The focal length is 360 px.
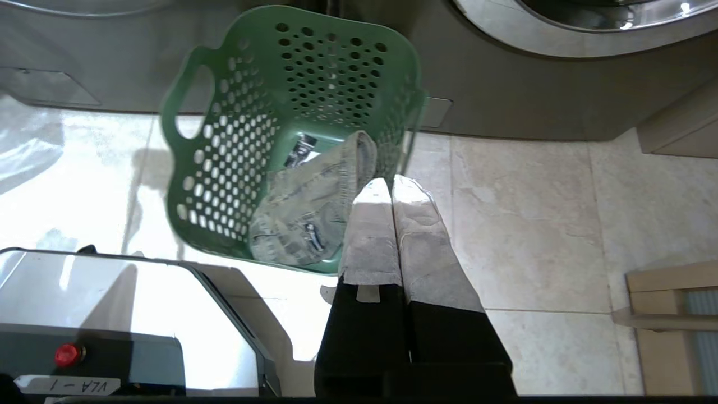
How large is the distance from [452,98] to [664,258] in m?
0.60

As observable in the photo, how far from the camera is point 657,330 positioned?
667 millimetres

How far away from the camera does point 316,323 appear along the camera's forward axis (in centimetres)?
69.4

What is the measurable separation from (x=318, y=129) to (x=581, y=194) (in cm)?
61.1

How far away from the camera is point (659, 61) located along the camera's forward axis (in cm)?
56.1

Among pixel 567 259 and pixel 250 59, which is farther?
pixel 567 259

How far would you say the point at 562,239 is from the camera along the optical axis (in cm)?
77.4

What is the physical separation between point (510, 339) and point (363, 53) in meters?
0.61

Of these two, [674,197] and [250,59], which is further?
[674,197]

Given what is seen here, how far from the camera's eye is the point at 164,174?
760 millimetres

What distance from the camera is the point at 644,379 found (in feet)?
2.27

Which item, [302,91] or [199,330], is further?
[302,91]

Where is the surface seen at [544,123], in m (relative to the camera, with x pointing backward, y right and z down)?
(-0.745, 0.392, -0.161)

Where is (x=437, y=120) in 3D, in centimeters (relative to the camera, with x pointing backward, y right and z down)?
(-76.2, 17.0, -16.9)

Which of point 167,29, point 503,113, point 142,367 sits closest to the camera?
point 142,367

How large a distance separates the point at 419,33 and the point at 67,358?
62.7cm

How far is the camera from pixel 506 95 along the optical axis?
2.164 feet

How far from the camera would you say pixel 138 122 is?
78.2 centimetres

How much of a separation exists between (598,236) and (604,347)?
231 mm

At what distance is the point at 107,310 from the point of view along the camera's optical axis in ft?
1.46

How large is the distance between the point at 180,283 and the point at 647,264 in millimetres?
921

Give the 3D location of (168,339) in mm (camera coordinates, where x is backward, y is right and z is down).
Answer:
(-443, -236, 173)

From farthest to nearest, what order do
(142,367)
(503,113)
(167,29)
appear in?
(503,113) → (167,29) → (142,367)
